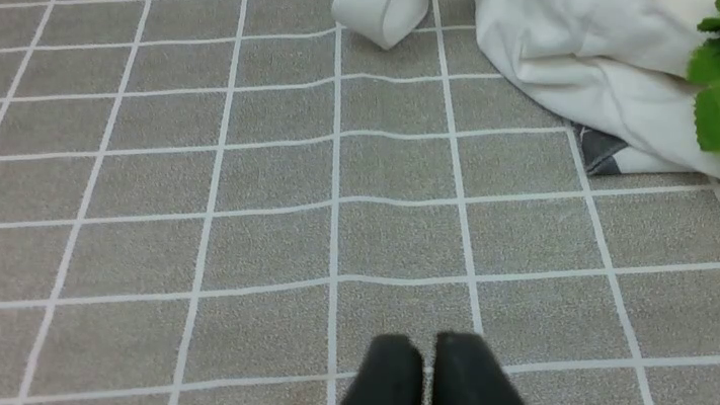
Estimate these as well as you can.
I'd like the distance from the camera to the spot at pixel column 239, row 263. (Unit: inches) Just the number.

12.7

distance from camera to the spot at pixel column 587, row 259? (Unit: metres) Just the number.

0.315

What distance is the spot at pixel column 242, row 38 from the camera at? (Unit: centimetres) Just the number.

42.2

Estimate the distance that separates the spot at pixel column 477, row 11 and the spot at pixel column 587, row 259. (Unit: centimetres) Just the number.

13.7

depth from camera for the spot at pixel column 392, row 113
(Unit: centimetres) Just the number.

37.8

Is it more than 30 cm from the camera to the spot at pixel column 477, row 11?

Yep.

